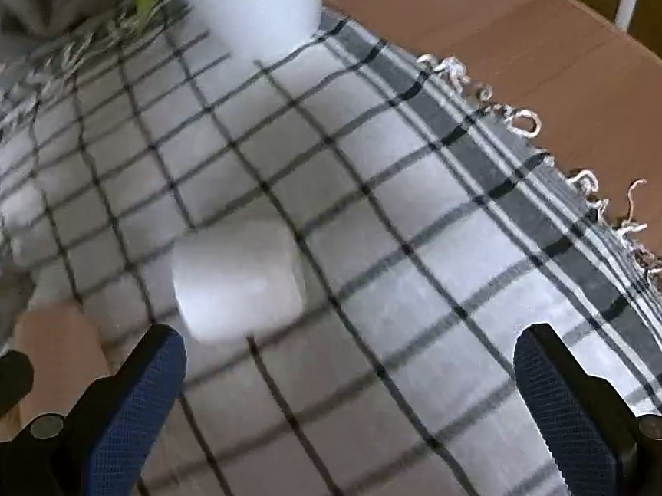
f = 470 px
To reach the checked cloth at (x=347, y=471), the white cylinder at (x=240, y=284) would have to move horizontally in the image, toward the right.
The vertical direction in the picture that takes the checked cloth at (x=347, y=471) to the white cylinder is up.
